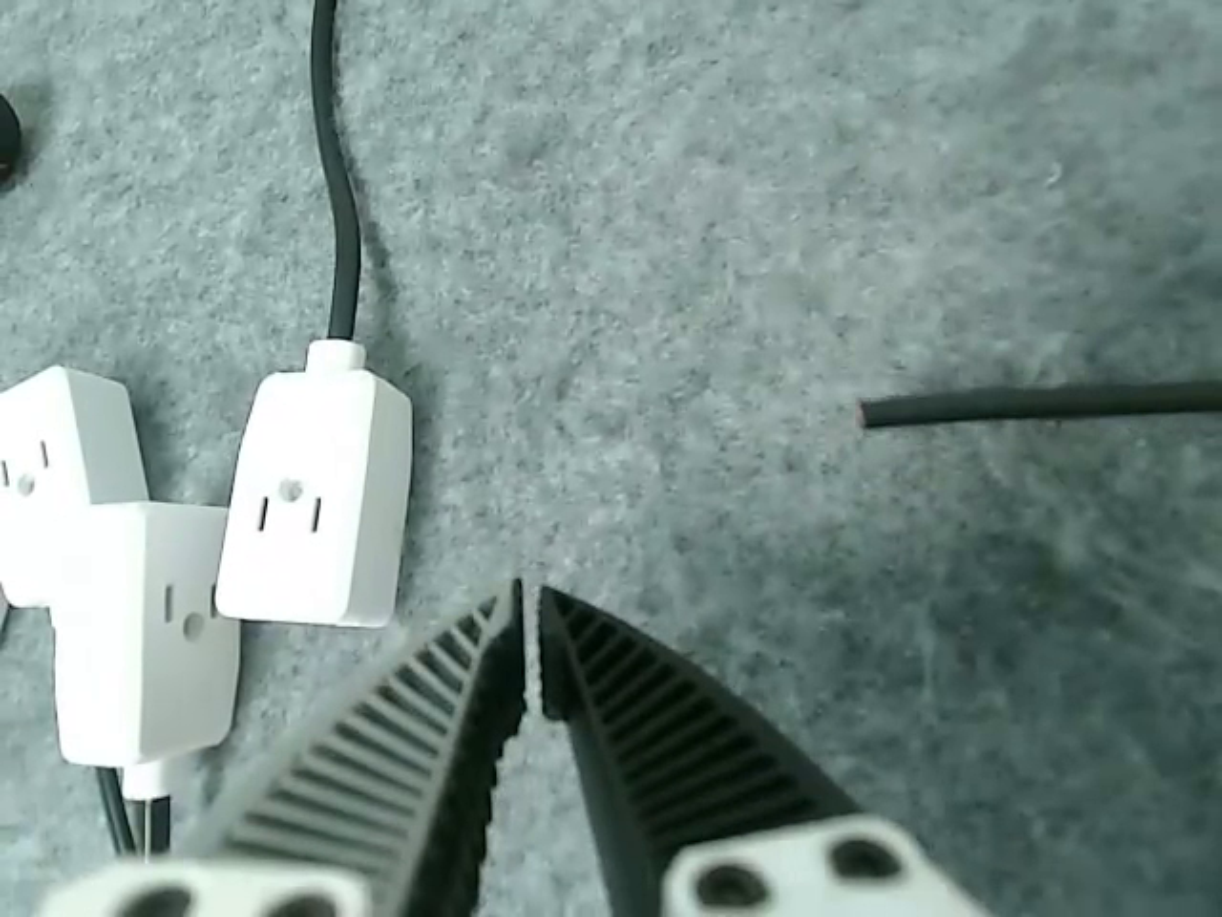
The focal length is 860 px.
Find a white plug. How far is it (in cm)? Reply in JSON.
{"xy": [312, 553], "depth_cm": 16.2}
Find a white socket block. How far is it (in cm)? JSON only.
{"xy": [146, 650], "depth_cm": 16.2}
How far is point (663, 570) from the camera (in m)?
0.16
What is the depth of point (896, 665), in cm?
14.1
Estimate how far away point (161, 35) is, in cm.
24.6
